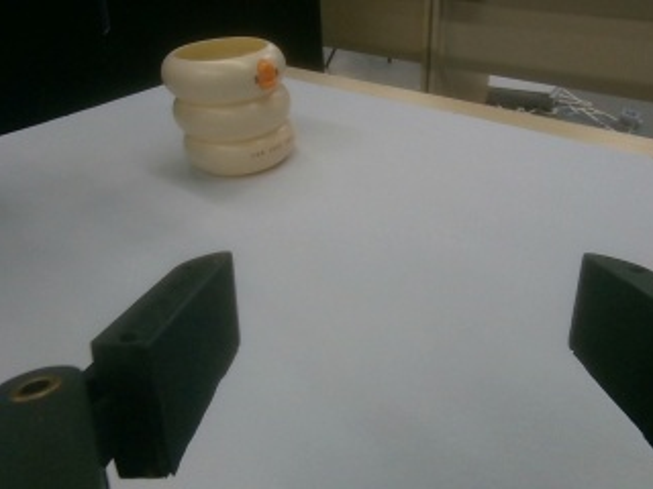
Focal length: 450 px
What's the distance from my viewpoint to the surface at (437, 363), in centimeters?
approx. 22.6 cm
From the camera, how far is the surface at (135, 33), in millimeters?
approx. 938 mm
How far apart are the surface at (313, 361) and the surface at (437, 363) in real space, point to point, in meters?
approx. 0.065 m
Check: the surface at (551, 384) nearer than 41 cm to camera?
yes
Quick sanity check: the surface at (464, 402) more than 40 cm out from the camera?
no
